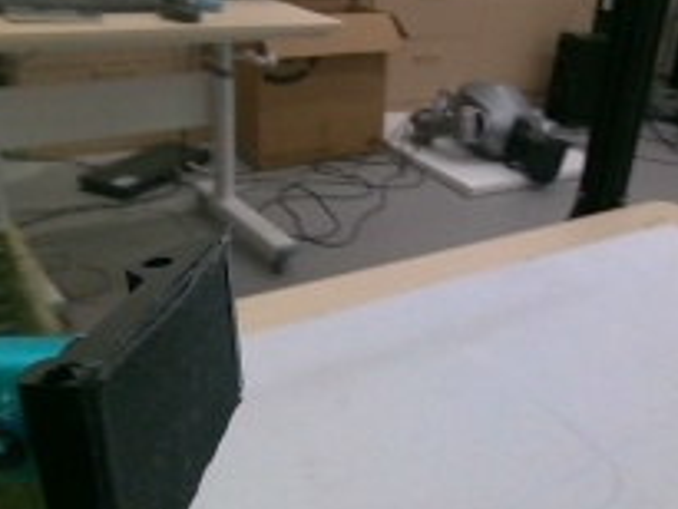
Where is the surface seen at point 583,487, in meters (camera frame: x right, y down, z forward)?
(0.129, 0.123, 0.366)

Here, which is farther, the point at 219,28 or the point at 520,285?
the point at 219,28

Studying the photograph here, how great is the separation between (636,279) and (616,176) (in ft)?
3.378

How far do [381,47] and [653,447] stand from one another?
7.709 ft

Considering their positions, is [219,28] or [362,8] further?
[362,8]

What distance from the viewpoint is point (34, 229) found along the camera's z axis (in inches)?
82.96

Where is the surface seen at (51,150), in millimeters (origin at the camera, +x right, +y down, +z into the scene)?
(-952, -352, 2551)

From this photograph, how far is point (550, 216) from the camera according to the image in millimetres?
2339

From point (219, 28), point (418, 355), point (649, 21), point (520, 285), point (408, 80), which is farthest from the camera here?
point (408, 80)

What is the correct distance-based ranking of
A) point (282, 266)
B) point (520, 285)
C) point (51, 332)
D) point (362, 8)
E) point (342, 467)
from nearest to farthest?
point (51, 332)
point (342, 467)
point (520, 285)
point (282, 266)
point (362, 8)

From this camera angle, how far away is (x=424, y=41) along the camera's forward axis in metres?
3.095

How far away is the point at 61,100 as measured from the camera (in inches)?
72.43

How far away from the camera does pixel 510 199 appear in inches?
96.06

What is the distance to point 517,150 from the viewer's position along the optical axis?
2.599 metres

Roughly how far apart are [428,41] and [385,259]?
1458 mm

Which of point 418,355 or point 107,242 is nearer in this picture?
point 418,355

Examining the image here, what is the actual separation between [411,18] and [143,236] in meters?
1.576

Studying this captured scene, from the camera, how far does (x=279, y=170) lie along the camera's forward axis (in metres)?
2.593

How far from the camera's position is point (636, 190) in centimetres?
260.2

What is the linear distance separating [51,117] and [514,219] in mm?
1358

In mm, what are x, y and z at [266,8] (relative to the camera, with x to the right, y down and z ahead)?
(-172, -605, 1791)

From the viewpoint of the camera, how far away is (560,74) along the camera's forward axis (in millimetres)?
3134

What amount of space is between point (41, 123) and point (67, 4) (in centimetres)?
39.4
